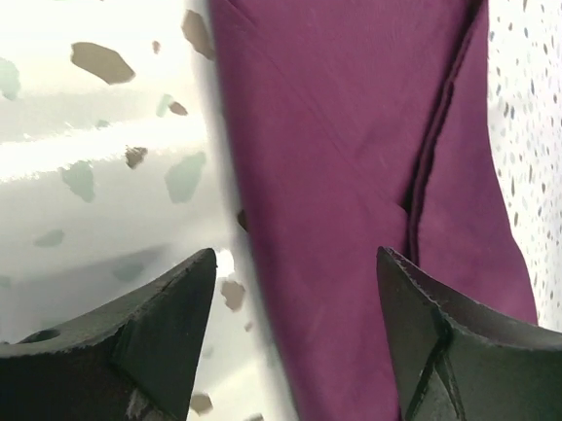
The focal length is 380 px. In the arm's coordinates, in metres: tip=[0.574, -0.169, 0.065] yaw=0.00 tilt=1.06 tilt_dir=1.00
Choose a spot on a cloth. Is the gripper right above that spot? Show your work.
Cloth: at (352, 55)
Where the gripper would land: (233, 240)
Gap right in the image ≈ 0.083 m
Gap up in the image ≈ 0.107 m
Image right, in the arm's axes = (cos(yaw), sin(yaw)) = (cos(0.00), sin(0.00)) = (1.000, 0.000)
Image up, in the arm's axes = (-sin(yaw), cos(yaw)) = (0.000, 1.000)
Move = gap right × image right + gap up × image up = 0.083 × (1.000, 0.000) + 0.107 × (0.000, 1.000) = (0.083, 0.107) m
Goal = tip + move = (0.574, -0.169) + (0.083, 0.107) = (0.657, -0.062) m
Length of the move = √(0.083² + 0.107²) = 0.135 m
Lined up (within 0.02 m)? 0.135 ≥ 0.02, so no
